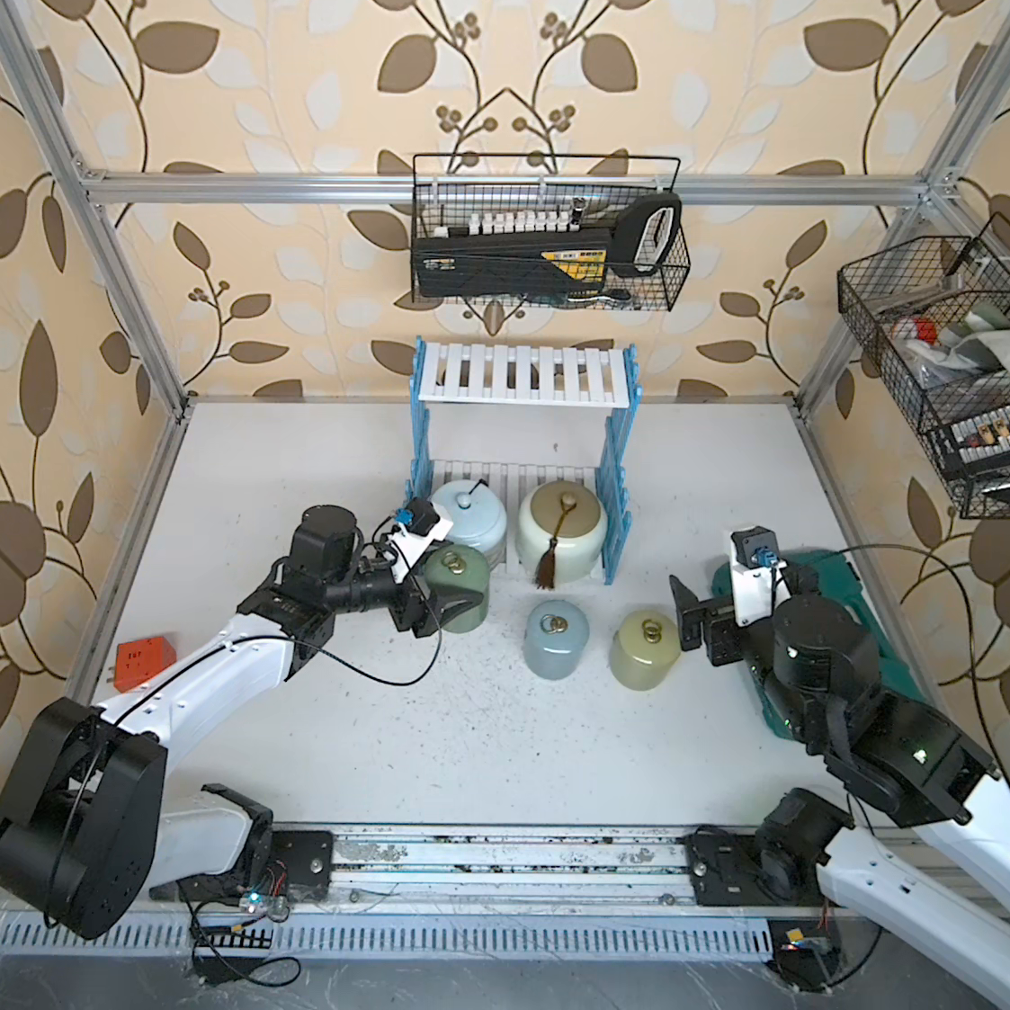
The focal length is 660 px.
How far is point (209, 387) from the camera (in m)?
1.257
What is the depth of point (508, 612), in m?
0.961
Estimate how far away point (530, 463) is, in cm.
111.8
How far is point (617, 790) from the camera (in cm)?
81.3
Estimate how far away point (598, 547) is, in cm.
92.9
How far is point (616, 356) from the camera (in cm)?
89.7
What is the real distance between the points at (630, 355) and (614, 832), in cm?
59.1
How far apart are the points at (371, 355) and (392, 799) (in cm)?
71.8
